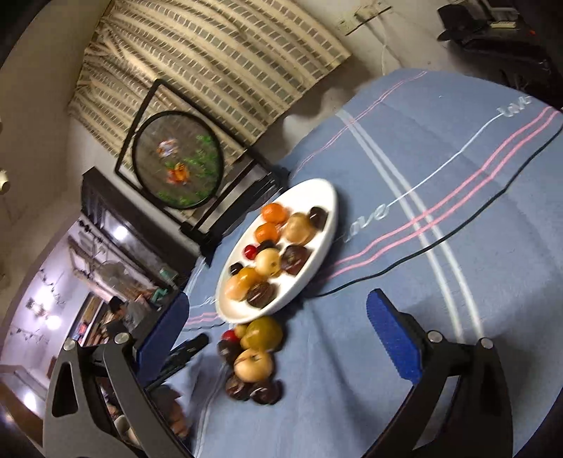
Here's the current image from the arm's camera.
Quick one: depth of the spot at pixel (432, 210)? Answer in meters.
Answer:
approximately 0.156 m
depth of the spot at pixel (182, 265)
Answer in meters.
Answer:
approximately 1.674 m
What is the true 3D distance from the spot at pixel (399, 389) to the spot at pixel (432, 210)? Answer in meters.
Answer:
approximately 0.147 m
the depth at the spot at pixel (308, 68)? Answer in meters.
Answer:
approximately 0.725 m
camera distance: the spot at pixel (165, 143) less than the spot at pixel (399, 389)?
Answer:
no
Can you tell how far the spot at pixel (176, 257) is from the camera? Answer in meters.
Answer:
approximately 1.664 m
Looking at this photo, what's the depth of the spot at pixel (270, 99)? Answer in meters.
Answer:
approximately 0.949 m
